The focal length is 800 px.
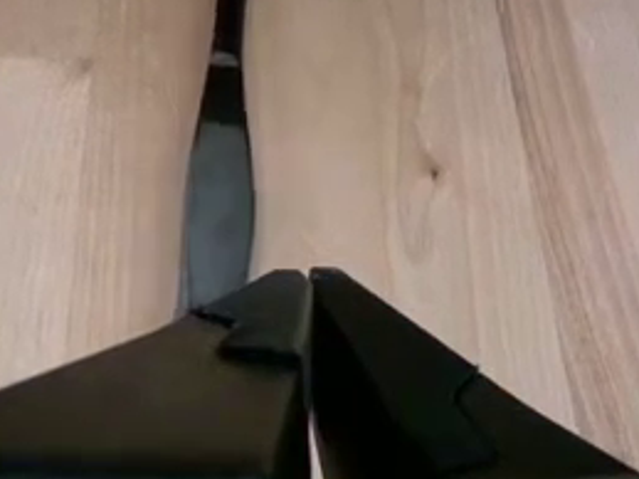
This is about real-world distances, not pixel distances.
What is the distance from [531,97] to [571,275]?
0.061 m

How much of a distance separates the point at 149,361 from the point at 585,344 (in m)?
0.189

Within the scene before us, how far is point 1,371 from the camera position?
0.216m

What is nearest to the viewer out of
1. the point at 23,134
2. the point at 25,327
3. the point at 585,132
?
the point at 25,327

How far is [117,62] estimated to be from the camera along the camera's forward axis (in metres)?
0.258

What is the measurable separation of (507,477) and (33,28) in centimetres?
24.6

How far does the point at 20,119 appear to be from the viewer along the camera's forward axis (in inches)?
9.69

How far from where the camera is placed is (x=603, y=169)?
26.1 centimetres

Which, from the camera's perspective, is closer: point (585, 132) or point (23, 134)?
point (23, 134)

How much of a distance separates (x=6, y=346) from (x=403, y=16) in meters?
0.170

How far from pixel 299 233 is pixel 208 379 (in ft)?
0.559

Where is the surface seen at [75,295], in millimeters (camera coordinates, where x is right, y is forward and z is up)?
(-71, 226, -16)

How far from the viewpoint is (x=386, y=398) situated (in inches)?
2.80

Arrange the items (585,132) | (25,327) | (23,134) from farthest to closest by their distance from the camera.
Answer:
(585,132)
(23,134)
(25,327)

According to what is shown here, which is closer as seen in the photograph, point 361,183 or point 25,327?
point 25,327

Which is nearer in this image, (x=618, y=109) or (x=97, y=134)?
(x=97, y=134)

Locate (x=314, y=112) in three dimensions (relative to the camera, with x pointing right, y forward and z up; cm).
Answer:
(-0.2, 25.9, 4.1)

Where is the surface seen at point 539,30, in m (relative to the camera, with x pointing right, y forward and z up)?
(0.074, 0.280, 0.072)

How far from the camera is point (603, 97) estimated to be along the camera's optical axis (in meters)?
0.272

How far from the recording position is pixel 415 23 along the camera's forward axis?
10.88 inches

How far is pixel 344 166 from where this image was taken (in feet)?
0.827

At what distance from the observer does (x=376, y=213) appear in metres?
0.247

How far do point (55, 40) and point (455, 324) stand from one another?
0.158 m
